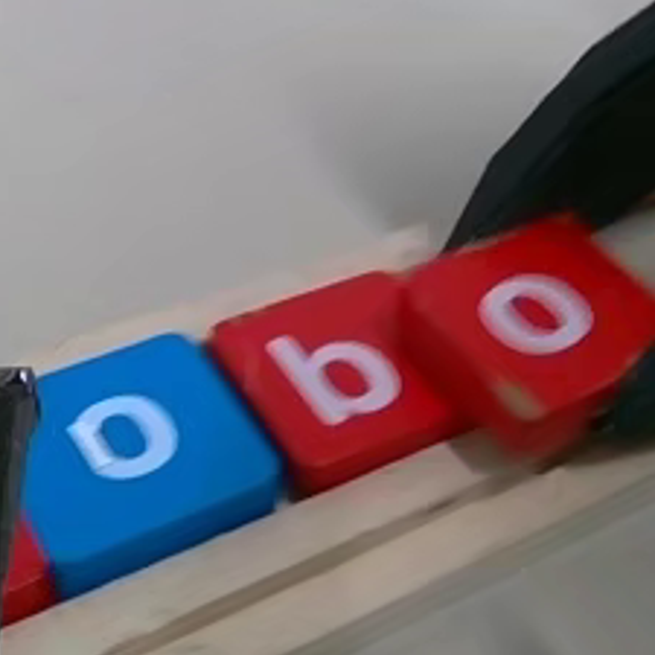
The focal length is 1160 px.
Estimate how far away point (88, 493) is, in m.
0.143
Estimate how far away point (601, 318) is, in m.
0.156
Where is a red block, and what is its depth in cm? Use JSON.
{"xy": [318, 365], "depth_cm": 16.0}
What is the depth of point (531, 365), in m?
0.149
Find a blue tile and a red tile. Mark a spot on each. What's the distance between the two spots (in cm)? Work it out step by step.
Blue tile: at (149, 458), depth ~ 14.8 cm
Red tile: at (33, 595), depth ~ 13.3 cm
Gap across the image ~ 1.8 cm
Depth gap = 14.8 - 13.3 = 1.5 cm
Straight-line distance = sqrt(gap across the image**2 + depth gap**2) = sqrt(1.8**2 + 1.5**2) = 2.3 cm
